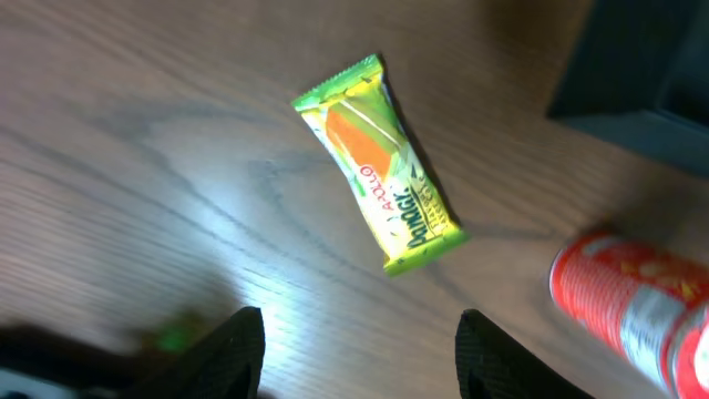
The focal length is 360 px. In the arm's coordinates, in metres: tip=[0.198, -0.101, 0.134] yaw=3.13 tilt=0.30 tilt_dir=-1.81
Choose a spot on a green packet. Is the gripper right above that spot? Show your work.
Green packet: at (346, 110)
Going straight down, the gripper lands at: (340, 214)
Error right in the image ≈ 0.002 m
Error up in the image ≈ 0.066 m
Image right, in the arm's axes = (cos(yaw), sin(yaw)) = (cos(3.13), sin(3.13)) = (-1.000, 0.012)
Image up, in the arm's axes = (-sin(yaw), cos(yaw)) = (-0.012, -1.000)
Move = error right * image right + error up * image up = 0.002 * (-1.000, 0.012) + 0.066 * (-0.012, -1.000) = (-0.003, -0.066) m
New position = tip + move = (0.198, -0.101) + (-0.003, -0.066) = (0.195, -0.167) m
Length of the move = sqrt((-0.003)^2 + (-0.066)^2) = 0.066 m
Lined up (within 0.02 m)? 0.066 >= 0.02, so no
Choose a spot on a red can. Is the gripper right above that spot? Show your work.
Red can: at (632, 289)
Going straight down, the gripper lands at: (340, 214)
Error right in the image ≈ 0.151 m
Error up in the image ≈ -0.028 m
Image right, in the arm's axes = (cos(yaw), sin(yaw)) = (cos(3.13), sin(3.13)) = (-1.000, 0.012)
Image up, in the arm's axes = (-sin(yaw), cos(yaw)) = (-0.012, -1.000)
Move = error right * image right + error up * image up = 0.151 * (-1.000, 0.012) + (-0.028) * (-0.012, -1.000) = (-0.151, 0.030) m
New position = tip + move = (0.198, -0.101) + (-0.151, 0.030) = (0.047, -0.071) m
Length of the move = sqrt((-0.151)^2 + 0.030^2) = 0.154 m
Lined up (within 0.02 m)? 0.154 >= 0.02, so no
